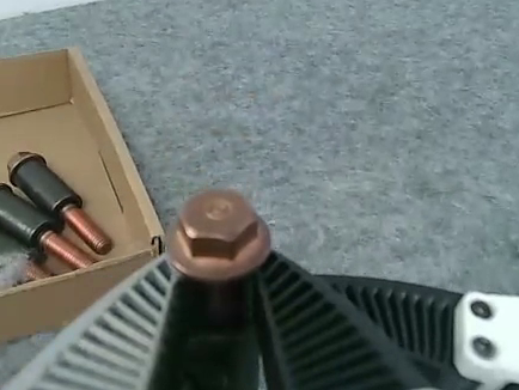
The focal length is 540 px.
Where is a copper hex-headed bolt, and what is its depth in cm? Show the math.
Pixel: (220, 232)
Opposite edges: (177, 270), (252, 209)
Apparent size = sqrt((252 - 177)**2 + (270 - 209)**2) = 97 px
True size ~ 2.0 cm
Depth = focal length * true size / apparent size = 540 * 2.0 / 97 = 11.1 cm
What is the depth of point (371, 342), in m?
0.090
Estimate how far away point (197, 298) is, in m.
0.118
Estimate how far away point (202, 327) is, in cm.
12.4
